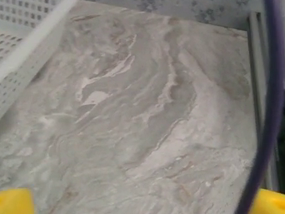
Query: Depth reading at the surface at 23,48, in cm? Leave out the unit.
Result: 30.4
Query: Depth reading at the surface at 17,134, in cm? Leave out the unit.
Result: 36.4
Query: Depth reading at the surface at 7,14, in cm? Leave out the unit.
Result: 47.0
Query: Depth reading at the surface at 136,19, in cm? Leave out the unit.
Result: 54.9
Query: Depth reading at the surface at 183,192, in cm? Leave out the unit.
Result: 34.2
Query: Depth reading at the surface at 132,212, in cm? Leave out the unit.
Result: 32.1
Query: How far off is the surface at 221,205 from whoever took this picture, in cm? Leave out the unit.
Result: 33.6
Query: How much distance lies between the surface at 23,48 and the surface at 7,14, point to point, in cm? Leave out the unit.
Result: 20.6
